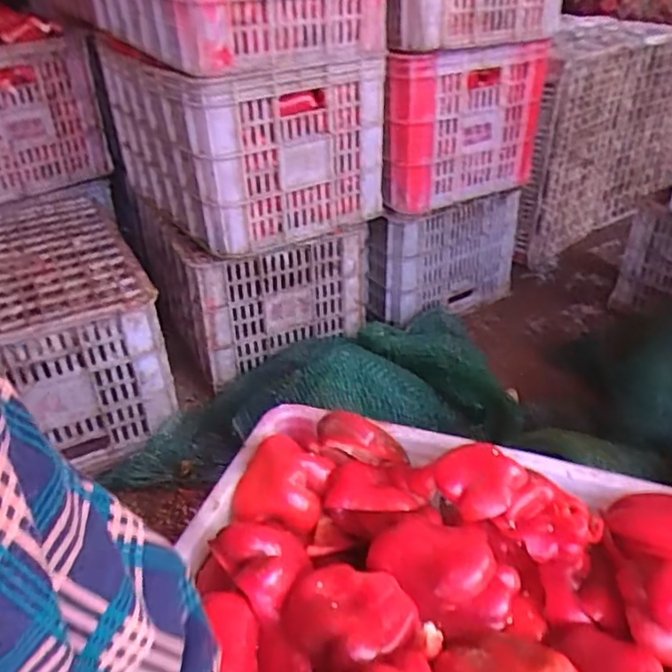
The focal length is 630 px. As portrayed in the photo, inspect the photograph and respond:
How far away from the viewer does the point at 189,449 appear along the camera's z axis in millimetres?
1044

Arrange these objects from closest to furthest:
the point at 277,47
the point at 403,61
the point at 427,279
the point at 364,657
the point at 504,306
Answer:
the point at 364,657 → the point at 277,47 → the point at 403,61 → the point at 427,279 → the point at 504,306

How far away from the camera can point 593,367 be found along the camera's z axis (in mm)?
1161

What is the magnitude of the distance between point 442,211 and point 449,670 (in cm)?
92.3

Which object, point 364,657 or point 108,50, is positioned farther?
point 108,50

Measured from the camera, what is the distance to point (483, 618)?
0.512 m

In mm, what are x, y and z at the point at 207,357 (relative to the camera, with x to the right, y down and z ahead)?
(-238, 40, 1164)

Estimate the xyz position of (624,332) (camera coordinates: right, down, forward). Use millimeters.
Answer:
(659, -9, 1427)

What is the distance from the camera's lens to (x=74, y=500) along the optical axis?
24.4 centimetres

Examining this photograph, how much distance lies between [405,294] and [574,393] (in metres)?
0.391

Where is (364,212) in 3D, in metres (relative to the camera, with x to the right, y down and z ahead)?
(0.052, -0.224, 1.131)

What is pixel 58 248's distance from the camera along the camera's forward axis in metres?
1.085

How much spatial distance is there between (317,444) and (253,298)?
0.483 metres

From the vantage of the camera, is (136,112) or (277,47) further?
(136,112)

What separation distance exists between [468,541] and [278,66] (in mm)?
667

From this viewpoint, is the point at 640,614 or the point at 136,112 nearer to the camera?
the point at 640,614

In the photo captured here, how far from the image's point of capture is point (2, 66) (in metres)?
1.085

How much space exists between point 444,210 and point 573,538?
2.648 feet

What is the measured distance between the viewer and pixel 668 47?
1.683 metres

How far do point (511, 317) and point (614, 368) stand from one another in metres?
0.348

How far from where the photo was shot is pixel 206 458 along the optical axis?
103.6 cm

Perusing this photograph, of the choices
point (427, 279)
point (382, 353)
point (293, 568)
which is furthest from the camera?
point (427, 279)

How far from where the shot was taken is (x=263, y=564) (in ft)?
1.712
